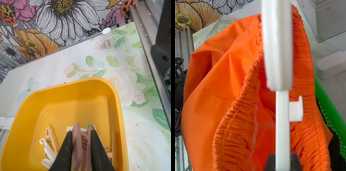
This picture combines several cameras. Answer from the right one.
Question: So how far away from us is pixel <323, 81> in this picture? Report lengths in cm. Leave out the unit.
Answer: 39.1

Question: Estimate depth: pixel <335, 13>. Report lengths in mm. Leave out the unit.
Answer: 357

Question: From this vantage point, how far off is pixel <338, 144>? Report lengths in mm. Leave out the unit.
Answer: 257

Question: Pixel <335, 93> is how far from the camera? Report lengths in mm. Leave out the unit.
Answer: 368

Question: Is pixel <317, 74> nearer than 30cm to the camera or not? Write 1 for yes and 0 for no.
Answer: 0

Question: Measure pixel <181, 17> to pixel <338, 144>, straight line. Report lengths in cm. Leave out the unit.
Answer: 67.9

